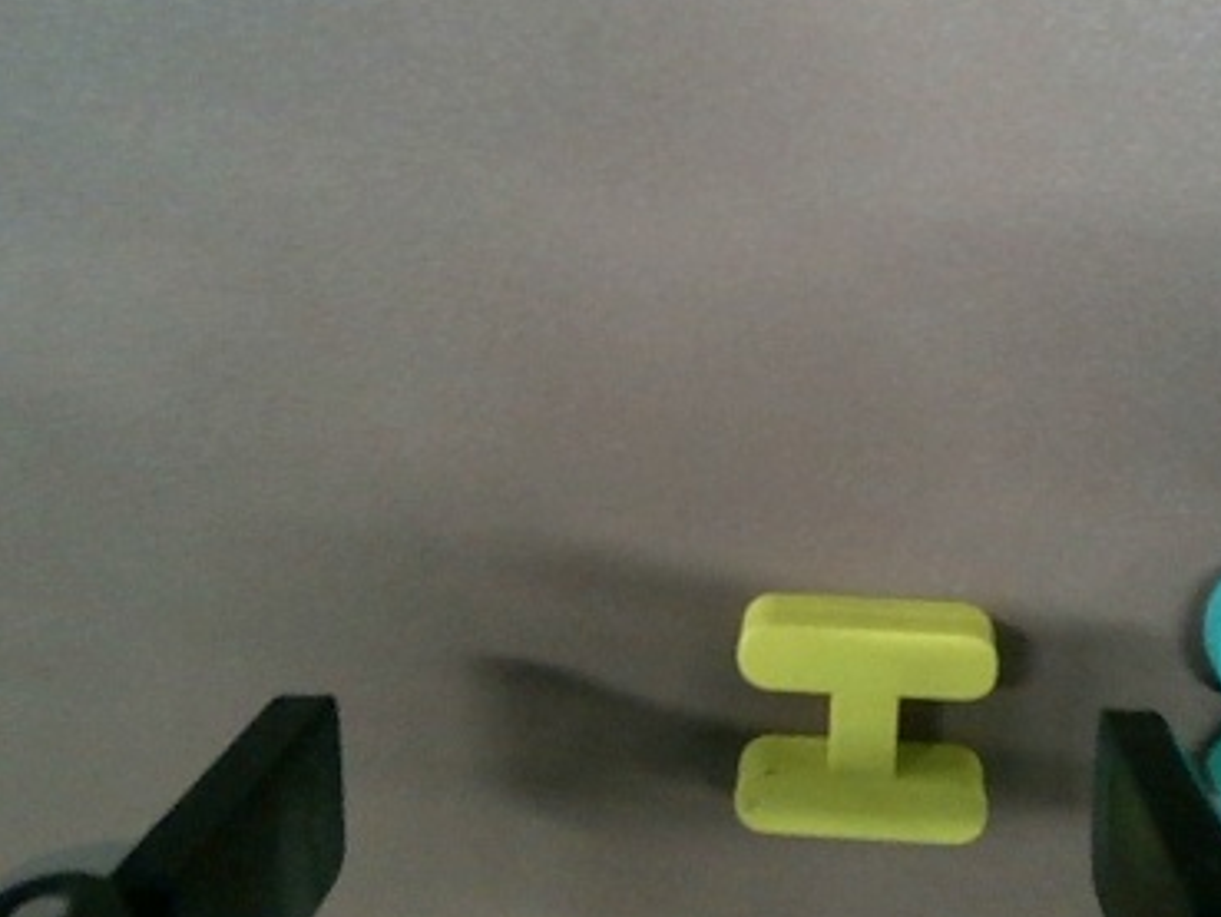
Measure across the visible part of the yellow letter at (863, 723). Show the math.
True size ≈ 3.0 cm
Edge pixels: (858, 838), (870, 596)
Size in the image = √((870 − 858)² + (838 − 596)²) = 242 px
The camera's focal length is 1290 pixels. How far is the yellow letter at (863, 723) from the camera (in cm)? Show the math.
Distance from the camera = focal length × true size ÷ size in the image = 1290 × 3.0 ÷ 242 = 16.0 cm
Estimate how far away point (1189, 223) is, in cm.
14.8
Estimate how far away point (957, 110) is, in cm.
14.7
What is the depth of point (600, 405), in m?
0.157
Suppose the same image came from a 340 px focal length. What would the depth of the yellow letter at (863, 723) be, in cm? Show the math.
Distance from the camera = focal length × true size ÷ size in the image = 340 × 3.0 ÷ 242 = 4.2 cm
